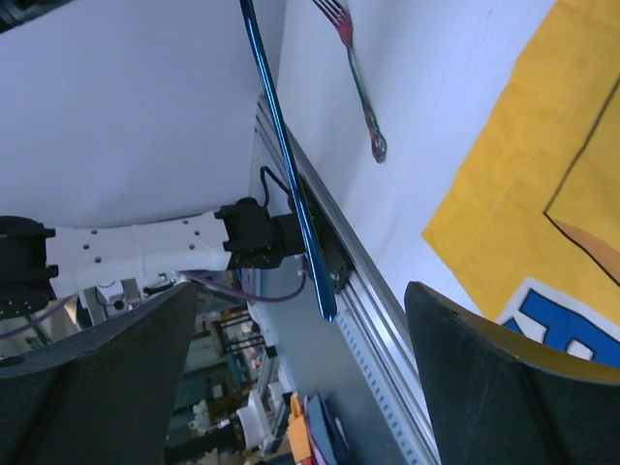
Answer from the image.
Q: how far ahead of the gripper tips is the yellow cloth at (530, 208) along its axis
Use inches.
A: approx. 3.7 inches
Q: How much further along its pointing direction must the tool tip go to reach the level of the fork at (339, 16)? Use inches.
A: approx. 14.4 inches
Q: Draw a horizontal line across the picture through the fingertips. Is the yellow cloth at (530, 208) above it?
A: yes
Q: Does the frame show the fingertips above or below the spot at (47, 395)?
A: above
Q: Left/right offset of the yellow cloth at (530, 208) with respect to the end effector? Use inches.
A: right 5.9 inches
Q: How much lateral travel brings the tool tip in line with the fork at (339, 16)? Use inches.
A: right 1.5 inches
